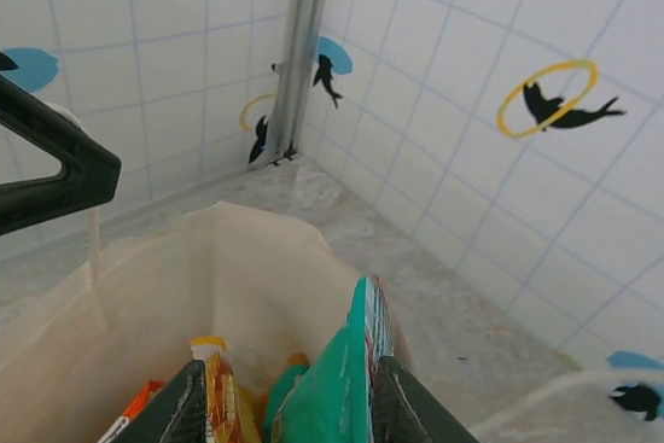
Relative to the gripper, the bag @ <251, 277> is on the left.
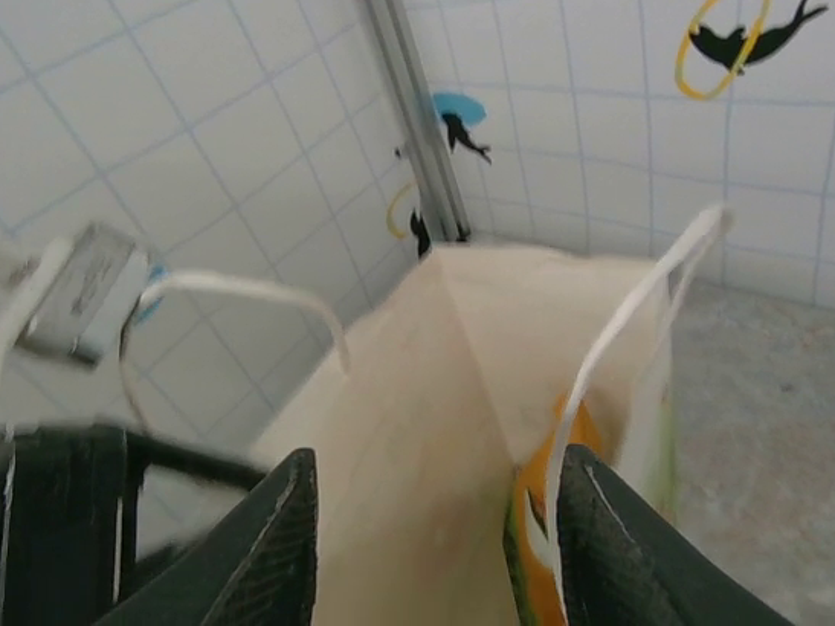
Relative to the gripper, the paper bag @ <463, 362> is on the right.
